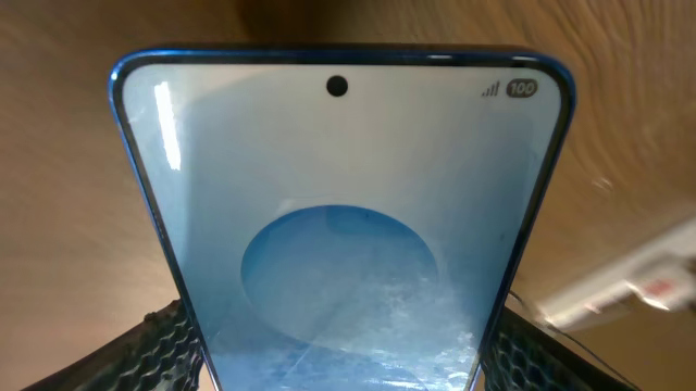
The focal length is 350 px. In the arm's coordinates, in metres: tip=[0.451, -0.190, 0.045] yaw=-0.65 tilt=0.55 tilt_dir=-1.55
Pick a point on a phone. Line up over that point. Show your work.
Phone: pixel (344, 166)
Going straight down, the gripper lands at: (345, 321)
Error right in the picture ≈ 0.001 m
Error up in the picture ≈ 0.051 m
Picture right, in the arm's axes = (cos(yaw), sin(yaw)) = (cos(-0.65), sin(-0.65)) = (0.796, -0.605)
Picture up, in the arm's axes = (-sin(yaw), cos(yaw)) = (0.605, 0.796)
Move = error right × picture right + error up × picture up = 0.001 × (0.796, -0.605) + 0.051 × (0.605, 0.796) = (0.032, 0.040) m
Target = tip + move = (0.451, -0.190) + (0.032, 0.040) = (0.483, -0.150) m
Distance to move = √(0.032² + 0.040²) = 0.051 m
Lined up before the move (within 0.02 m)? 0.051 ≥ 0.02, so no
